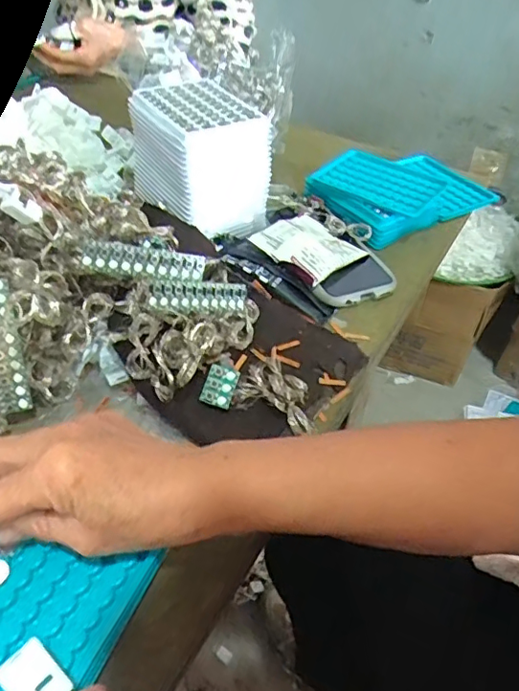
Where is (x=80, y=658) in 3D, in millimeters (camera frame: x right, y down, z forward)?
(-89, 156, 268)

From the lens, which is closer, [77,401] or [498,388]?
[77,401]

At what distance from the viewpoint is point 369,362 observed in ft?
1.50

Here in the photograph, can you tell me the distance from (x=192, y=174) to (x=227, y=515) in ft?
1.07

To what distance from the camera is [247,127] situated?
49.6cm

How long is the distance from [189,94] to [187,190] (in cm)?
11.2

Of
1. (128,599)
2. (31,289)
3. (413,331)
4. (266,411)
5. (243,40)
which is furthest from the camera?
(413,331)

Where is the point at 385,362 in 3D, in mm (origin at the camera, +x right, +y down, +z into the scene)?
(330, 44, 1405)

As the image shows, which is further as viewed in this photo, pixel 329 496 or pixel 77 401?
pixel 77 401

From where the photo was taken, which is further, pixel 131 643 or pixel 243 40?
pixel 243 40

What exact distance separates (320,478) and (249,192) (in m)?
0.33

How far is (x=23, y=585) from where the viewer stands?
0.965 feet

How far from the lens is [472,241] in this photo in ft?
4.22

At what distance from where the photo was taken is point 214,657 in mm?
914

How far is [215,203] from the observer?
1.693ft

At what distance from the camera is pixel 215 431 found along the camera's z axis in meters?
0.39

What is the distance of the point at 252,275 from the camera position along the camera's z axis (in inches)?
19.88

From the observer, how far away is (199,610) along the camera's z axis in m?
0.31

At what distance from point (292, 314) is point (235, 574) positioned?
0.23 metres

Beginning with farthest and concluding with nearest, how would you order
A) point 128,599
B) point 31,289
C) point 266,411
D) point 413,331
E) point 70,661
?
point 413,331
point 266,411
point 31,289
point 128,599
point 70,661

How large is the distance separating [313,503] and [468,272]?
43.17 inches

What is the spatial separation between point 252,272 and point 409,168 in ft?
0.90

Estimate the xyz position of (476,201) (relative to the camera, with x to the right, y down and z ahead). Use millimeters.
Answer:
(265, -176, 657)
